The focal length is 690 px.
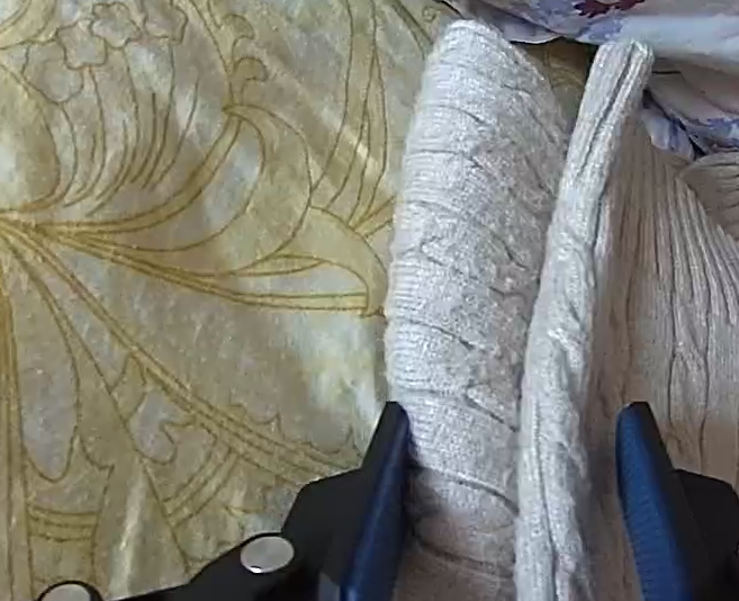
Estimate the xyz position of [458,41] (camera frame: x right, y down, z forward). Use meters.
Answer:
(0.018, -0.057, 0.144)

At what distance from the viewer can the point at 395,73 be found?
157 millimetres

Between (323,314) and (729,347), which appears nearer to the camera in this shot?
(323,314)

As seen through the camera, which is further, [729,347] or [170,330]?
[729,347]

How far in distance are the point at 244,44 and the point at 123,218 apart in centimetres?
4.8

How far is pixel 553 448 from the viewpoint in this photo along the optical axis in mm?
104

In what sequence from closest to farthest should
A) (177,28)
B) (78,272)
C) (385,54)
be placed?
(78,272)
(177,28)
(385,54)

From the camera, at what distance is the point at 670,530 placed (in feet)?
0.258

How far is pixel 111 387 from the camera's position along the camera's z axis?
9.9 cm

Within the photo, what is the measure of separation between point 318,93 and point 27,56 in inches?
2.46

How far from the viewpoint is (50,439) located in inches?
3.59

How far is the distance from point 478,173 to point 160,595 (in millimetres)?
92

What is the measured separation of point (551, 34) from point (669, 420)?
0.373 ft

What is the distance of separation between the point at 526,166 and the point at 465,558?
0.076m

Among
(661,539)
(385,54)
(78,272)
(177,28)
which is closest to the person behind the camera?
(661,539)

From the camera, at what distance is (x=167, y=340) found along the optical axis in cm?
10.7

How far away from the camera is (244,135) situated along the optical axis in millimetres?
127

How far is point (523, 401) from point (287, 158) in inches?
2.50

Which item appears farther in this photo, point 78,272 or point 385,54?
point 385,54

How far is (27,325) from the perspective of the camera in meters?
0.094

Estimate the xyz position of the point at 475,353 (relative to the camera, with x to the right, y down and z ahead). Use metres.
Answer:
(0.018, 0.009, 0.117)

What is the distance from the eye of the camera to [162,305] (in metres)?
0.108

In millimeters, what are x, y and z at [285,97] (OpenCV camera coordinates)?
(-18, -41, 136)
